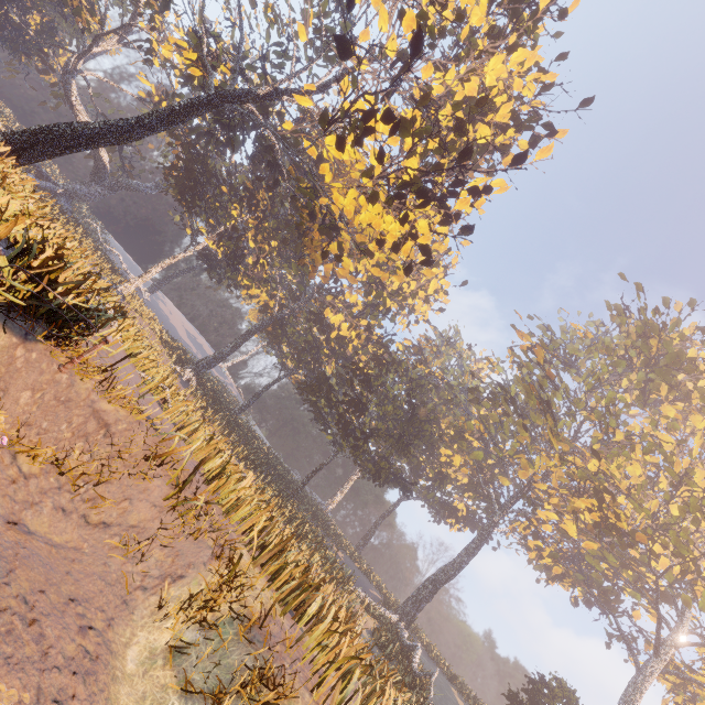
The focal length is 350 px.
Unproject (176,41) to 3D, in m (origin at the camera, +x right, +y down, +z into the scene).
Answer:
(-10.54, -18.66, 21.14)

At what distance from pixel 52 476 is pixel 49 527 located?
87cm

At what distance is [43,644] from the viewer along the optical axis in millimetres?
4020

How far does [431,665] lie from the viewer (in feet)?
98.9

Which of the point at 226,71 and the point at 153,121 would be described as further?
the point at 226,71

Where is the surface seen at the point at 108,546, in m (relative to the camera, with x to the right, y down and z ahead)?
(-4.27, 3.40, 6.17)

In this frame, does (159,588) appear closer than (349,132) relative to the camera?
Yes

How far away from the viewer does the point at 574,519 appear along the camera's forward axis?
28.2m

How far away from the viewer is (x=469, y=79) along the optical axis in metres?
21.4

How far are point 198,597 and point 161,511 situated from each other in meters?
1.81

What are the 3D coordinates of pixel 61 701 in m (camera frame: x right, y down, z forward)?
(-3.11, 3.72, 3.76)

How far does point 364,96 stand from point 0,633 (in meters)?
18.0

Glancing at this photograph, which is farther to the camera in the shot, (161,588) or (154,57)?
(154,57)

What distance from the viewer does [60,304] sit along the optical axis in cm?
663

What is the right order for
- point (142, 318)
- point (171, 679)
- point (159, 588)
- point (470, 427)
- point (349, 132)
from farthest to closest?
1. point (142, 318)
2. point (470, 427)
3. point (349, 132)
4. point (159, 588)
5. point (171, 679)

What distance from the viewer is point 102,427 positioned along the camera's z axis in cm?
705

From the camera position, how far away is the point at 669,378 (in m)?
31.4

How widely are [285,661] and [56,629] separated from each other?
3.71m

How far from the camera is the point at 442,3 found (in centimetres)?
1762

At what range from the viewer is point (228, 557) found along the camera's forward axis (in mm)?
7527

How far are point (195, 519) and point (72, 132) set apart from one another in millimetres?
16168

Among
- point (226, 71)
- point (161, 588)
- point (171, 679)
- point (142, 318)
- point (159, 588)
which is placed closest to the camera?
point (171, 679)

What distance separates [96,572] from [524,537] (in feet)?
120
